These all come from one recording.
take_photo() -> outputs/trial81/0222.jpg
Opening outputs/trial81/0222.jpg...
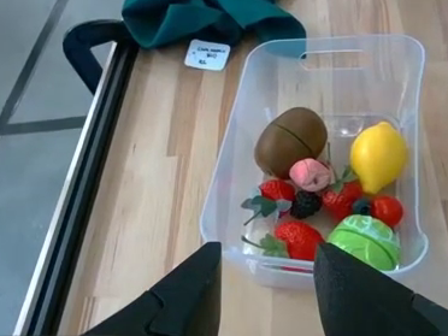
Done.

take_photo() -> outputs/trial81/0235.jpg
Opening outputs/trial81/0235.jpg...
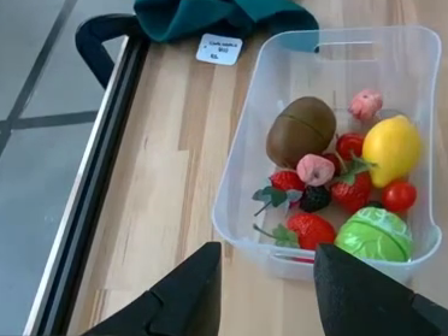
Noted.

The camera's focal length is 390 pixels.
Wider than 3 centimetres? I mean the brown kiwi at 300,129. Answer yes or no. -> Yes
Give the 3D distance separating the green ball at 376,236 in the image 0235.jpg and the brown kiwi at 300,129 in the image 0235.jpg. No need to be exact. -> Looks like 11 centimetres.
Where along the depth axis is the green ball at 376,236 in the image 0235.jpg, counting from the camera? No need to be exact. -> Around 24 centimetres.
